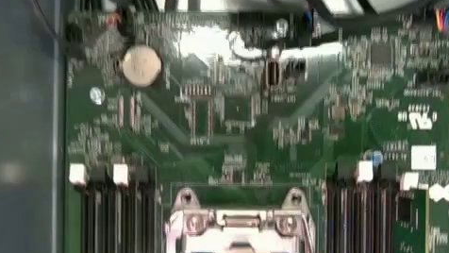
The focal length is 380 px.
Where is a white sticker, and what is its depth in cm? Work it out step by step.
Position in the image: (424, 160)
Edges: (411, 157), (436, 157)
Size in pixels = 436 - 411 = 25 px
Actual size ≈ 1.3 cm
Distance = focal length · actual size / size in pixels = 380 · 1.3 / 25 = 19.8 cm
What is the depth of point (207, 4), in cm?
20.7
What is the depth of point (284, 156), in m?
0.192
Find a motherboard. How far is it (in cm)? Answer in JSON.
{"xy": [333, 182], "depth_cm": 18.6}
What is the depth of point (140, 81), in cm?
18.6
